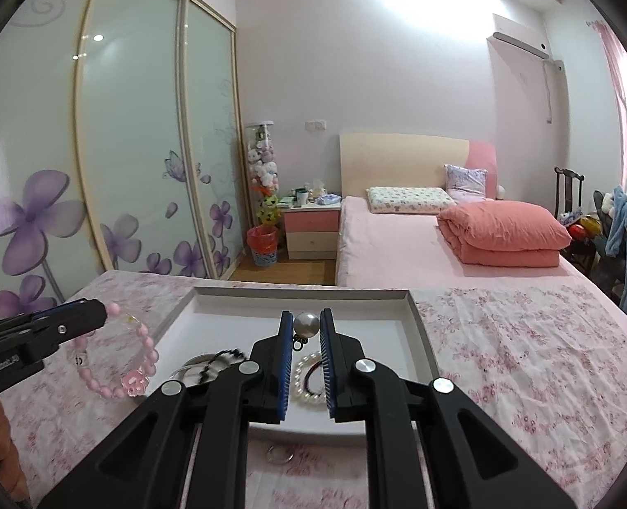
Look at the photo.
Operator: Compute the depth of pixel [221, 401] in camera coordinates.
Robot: approximately 0.06 m
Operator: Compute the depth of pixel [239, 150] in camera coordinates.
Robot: approximately 2.08 m
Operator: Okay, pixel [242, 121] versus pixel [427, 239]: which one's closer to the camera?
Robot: pixel [427, 239]
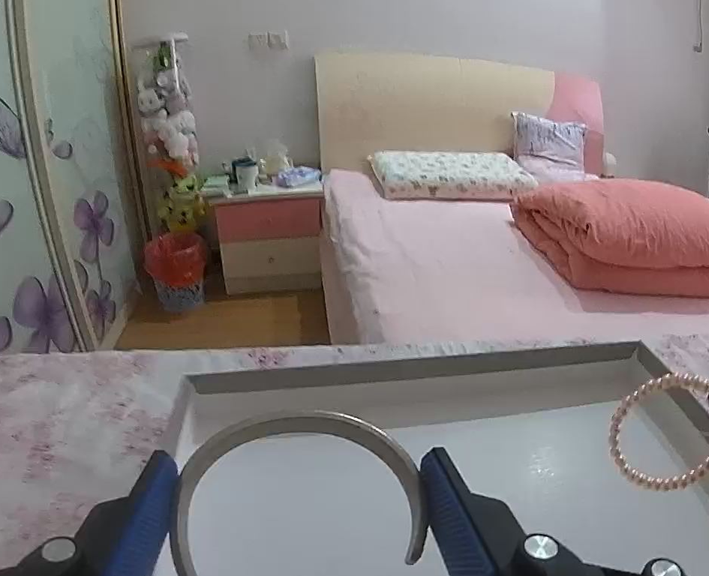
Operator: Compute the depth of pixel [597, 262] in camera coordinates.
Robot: approximately 1.09 m
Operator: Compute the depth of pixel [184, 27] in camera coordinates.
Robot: approximately 1.77 m
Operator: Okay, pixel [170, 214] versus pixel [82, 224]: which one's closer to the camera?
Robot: pixel [82, 224]
